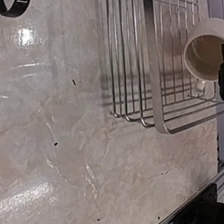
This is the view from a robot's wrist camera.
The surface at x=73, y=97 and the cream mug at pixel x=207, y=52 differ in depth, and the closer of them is the surface at x=73, y=97.
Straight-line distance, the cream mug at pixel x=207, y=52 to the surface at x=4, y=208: 39.2 cm.
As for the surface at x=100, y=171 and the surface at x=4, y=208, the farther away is the surface at x=100, y=171.
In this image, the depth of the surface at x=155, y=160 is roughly 52.8 cm.
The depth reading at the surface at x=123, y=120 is 46.0 cm.
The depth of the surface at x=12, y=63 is 31.9 cm.
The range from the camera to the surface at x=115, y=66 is 44.2 cm.
